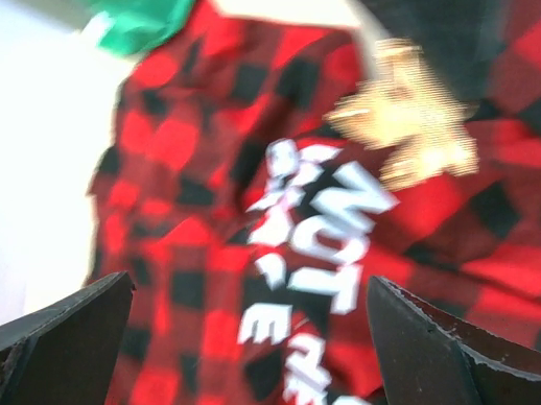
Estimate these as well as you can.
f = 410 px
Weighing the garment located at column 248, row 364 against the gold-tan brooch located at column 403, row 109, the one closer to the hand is the gold-tan brooch.
